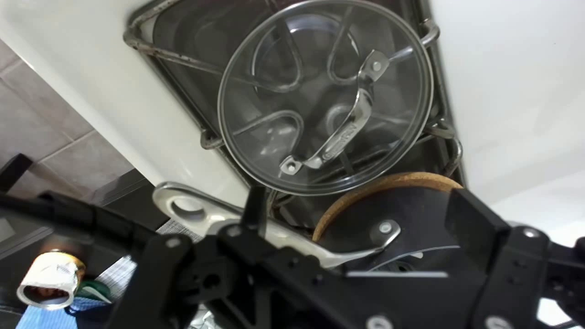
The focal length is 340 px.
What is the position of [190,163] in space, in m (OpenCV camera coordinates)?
(-0.105, -0.003, 0.339)

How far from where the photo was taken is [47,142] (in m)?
1.068

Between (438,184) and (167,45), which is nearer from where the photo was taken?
(167,45)

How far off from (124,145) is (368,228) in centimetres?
23.5

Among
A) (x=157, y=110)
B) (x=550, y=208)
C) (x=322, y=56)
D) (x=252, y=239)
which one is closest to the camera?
(x=252, y=239)

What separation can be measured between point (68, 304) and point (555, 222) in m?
0.858

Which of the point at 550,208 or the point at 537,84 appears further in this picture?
the point at 550,208

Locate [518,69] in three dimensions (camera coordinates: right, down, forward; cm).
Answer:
(21.6, -9.3, 32.3)

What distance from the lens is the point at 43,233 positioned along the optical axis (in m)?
0.659

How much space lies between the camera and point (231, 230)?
115 mm

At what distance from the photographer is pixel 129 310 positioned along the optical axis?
80 millimetres

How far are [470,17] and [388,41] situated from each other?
0.097 metres

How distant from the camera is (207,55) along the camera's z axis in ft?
0.927

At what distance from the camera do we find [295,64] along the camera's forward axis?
25.9cm

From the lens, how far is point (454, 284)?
0.304 feet

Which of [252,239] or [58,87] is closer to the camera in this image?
[252,239]

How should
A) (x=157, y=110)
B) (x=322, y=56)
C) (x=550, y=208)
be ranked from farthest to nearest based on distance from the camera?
(x=550, y=208) → (x=157, y=110) → (x=322, y=56)

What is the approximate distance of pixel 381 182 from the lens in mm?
325

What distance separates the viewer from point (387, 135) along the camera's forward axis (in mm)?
312

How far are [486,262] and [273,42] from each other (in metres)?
0.194

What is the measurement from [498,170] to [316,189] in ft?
0.790

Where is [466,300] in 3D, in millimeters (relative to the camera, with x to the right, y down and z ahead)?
(44, 34, 85)

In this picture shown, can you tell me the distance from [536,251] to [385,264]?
166 millimetres
